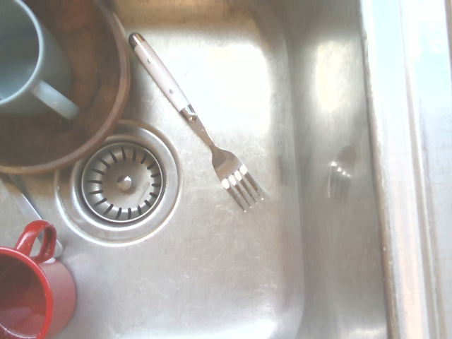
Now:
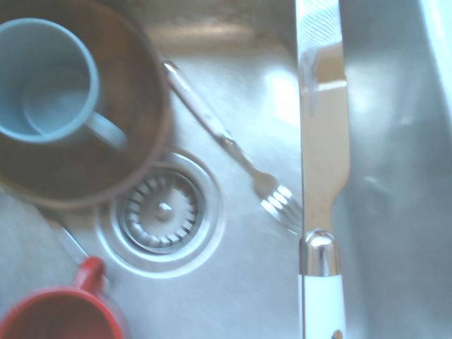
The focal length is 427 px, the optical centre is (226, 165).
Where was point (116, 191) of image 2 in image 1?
[65, 158]
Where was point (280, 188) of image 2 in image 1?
[238, 165]
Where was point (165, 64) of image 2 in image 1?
[133, 36]
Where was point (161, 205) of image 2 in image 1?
[122, 176]
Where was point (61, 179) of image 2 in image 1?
[22, 144]
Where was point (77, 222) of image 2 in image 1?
[38, 187]
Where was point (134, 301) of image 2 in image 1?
[86, 266]
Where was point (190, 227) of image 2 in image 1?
[150, 200]
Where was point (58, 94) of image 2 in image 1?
[24, 61]
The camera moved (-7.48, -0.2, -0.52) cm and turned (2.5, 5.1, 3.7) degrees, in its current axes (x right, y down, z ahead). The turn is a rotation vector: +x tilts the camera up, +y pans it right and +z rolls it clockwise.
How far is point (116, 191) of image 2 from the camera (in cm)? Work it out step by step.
Same point in image 1: (65, 158)
Lens distortion: small
With the camera's turn undone = (65, 158) rotated by (-2.5, -5.1, -3.7) degrees = (20, 189)
Disparity in x = 20 - 116 = -96 px
Pixels from centre = 20 - 226 = -206 px
Depth = (focal length · move right - pixels from centre · move ahead) / disparity = (427 · (-7.48) - (-206) · (-0.52)) / (-96) = (-3193.96 - 107.12) / (-96) = -3301.08 / (-96) = 34.4 cm
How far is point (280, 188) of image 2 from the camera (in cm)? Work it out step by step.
Same point in image 1: (238, 165)
Lens distortion: small
With the camera's turn undone = (238, 165) rotated by (-2.5, -5.1, -3.7) degrees = (201, 184)
Disparity in x = 201 - 280 = -79 px
Pixels from centre = 201 - 226 = -25 px
Depth = (focal length · move right - pixels from centre · move ahead) / disparity = (427 · (-7.48) - (-25) · (-0.52)) / (-79) = (-3193.96 - 13) / (-79) = -3206.96 / (-79) = 40.6 cm
